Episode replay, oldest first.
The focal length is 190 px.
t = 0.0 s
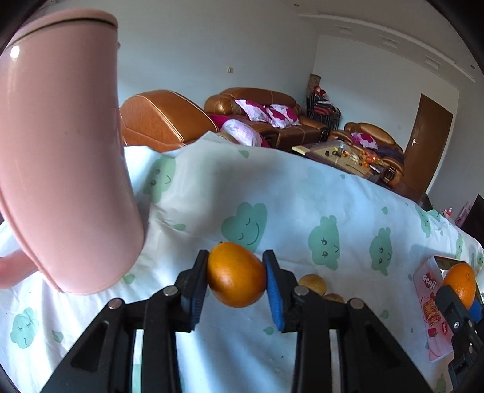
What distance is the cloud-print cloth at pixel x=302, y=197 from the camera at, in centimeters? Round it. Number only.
21
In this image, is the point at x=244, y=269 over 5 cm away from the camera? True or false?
true
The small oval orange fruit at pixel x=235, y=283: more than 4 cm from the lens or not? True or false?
true
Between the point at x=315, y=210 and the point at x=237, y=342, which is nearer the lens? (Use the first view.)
point at x=237, y=342
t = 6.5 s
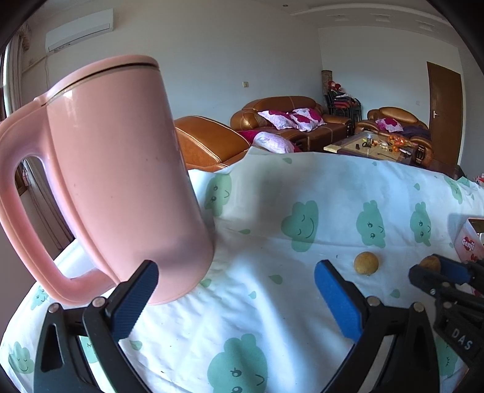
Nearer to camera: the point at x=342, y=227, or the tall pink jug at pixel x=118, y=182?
tall pink jug at pixel x=118, y=182
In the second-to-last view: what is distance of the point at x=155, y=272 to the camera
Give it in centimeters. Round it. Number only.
15
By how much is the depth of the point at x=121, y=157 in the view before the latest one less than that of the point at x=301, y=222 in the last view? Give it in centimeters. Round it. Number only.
9
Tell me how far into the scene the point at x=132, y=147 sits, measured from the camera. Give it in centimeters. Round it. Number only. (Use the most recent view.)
11
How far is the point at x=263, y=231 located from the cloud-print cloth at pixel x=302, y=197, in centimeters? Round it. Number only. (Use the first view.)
6
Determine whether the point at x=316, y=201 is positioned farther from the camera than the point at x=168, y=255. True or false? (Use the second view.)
true
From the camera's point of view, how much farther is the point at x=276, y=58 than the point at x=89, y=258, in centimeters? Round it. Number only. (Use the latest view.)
248
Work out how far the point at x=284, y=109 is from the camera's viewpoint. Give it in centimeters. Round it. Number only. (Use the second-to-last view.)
273
